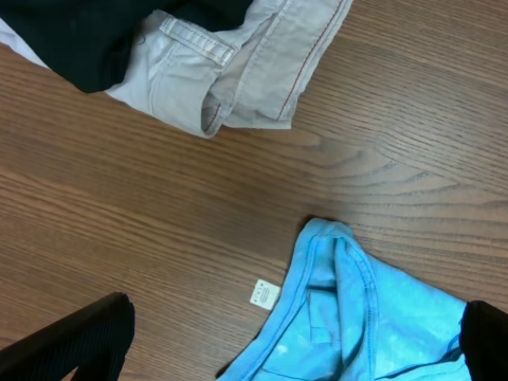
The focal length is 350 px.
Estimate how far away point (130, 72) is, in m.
0.219
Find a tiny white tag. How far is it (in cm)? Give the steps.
Location: (265, 293)
Endpoints: (252, 290), (276, 299)
Apparent size = √((276 - 252)² + (299 - 290)²) = 26 px
True size ≈ 2.5 cm
Distance from the camera = focal length · true size / apparent size = 350 · 2.5 / 26 = 33.7 cm
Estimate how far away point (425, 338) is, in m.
0.320
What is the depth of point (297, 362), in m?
0.334
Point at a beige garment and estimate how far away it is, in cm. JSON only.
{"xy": [236, 73], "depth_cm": 20.9}
